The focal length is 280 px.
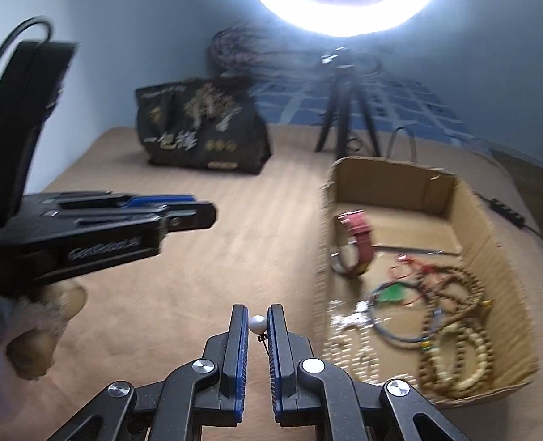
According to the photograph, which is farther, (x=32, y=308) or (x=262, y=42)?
(x=262, y=42)

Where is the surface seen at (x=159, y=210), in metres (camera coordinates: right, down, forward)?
(-0.054, -0.005, 0.126)

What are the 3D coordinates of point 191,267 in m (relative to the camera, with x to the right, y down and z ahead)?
(-0.084, 0.048, 0.277)

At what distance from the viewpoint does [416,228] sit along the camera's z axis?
0.969ft

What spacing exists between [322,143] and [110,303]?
41.1 centimetres

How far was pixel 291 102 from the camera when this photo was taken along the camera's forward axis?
0.77m

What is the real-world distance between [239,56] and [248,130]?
849mm

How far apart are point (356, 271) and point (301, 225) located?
10.0 cm

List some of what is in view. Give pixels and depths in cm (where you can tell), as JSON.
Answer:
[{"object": "blue ring", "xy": [390, 335]}, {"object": "red strap", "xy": [358, 235], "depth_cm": 22.0}]

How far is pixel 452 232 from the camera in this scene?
28.5 cm

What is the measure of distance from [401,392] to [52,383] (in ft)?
0.94

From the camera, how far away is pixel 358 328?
0.674 ft

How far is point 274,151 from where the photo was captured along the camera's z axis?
18.84 inches

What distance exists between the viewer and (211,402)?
0.210ft

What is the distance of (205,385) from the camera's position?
0.07 metres

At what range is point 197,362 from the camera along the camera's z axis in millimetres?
77

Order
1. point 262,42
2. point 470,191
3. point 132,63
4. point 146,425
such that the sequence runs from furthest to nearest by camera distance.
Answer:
point 262,42
point 132,63
point 470,191
point 146,425

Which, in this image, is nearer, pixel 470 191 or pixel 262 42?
pixel 470 191
